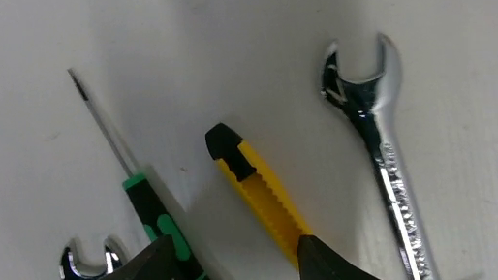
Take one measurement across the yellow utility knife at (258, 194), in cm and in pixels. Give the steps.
True span ≈ 1.5 cm
Edges: (248, 202), (278, 180)
Apparent span = √((278 - 248)² + (202 - 180)²) = 37 px
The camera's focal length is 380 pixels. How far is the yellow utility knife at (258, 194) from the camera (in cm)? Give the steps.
Distance = focal length × true span / apparent span = 380 × 1.5 / 37 = 15.4 cm
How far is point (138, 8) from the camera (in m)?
0.142
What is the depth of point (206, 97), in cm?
14.7
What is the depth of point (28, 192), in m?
0.166
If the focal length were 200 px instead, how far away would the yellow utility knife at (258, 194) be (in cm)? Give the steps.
Distance = focal length × true span / apparent span = 200 × 1.5 / 37 = 8.1 cm
